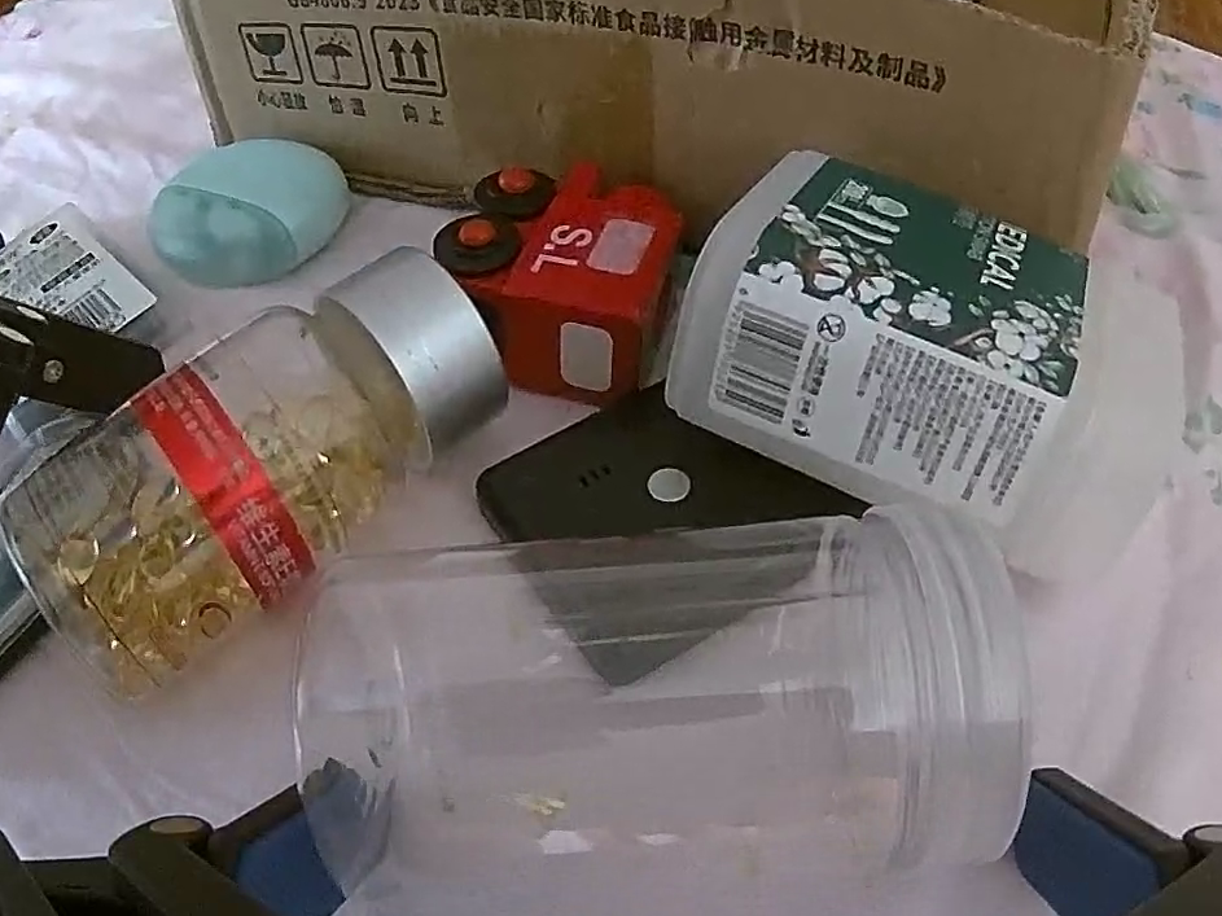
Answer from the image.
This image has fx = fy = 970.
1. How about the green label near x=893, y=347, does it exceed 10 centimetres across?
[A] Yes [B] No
B
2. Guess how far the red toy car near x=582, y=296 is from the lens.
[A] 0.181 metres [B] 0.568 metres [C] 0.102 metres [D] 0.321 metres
A
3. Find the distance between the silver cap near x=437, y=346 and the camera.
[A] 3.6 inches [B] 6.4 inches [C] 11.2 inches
B
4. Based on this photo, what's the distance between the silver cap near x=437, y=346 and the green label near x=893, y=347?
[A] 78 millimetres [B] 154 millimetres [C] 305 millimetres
A
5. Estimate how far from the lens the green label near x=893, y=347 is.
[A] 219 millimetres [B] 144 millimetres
B
